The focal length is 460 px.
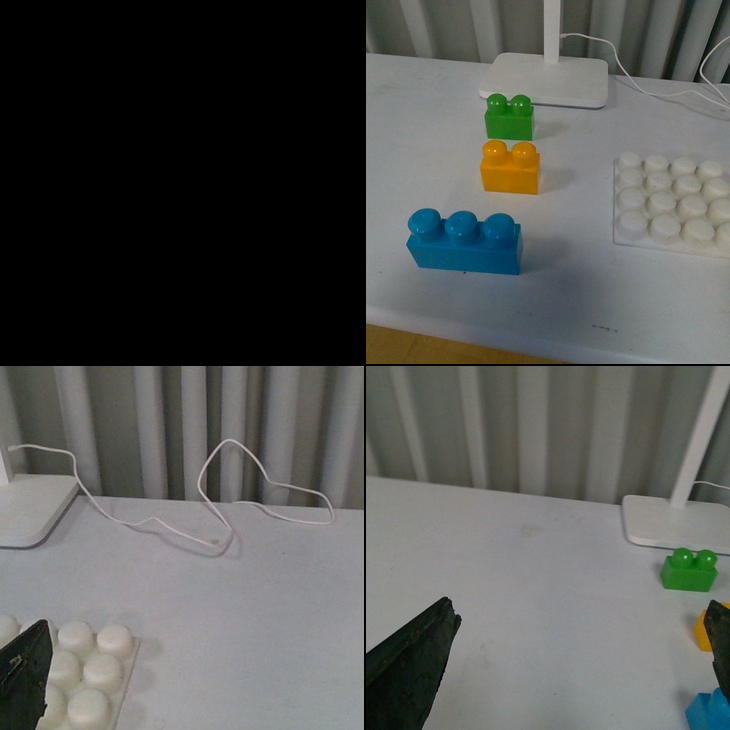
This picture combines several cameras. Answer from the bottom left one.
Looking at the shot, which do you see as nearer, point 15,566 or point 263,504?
point 15,566

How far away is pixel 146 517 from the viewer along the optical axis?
1.836ft

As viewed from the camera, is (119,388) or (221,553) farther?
(119,388)

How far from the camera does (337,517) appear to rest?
0.550m

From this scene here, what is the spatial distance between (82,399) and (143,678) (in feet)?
1.252

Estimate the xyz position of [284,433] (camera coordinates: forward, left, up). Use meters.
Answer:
(0.540, -0.124, 0.138)

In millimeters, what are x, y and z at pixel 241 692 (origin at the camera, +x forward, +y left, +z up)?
(337, -44, -106)

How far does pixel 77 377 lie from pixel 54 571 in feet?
0.840

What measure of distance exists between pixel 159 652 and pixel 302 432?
0.343 m

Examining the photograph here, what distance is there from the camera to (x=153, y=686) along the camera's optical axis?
0.344m

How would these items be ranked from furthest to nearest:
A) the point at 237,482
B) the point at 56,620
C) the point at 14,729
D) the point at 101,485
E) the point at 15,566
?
1. the point at 101,485
2. the point at 237,482
3. the point at 15,566
4. the point at 56,620
5. the point at 14,729

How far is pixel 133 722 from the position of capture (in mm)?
319

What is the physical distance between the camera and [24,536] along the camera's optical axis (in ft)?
1.639

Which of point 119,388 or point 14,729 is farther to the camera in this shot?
point 119,388

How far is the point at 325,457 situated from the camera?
0.567 meters

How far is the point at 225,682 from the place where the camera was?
346 mm

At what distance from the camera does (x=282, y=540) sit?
50.9 cm

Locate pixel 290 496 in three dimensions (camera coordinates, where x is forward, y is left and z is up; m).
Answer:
(0.593, -0.143, 0.068)

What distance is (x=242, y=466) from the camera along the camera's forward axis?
1.890ft

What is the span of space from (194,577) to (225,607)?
5.4 cm

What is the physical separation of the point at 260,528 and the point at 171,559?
0.120 meters

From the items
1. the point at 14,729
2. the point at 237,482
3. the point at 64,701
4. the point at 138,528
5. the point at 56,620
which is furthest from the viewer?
the point at 237,482

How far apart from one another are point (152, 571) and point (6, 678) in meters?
0.385
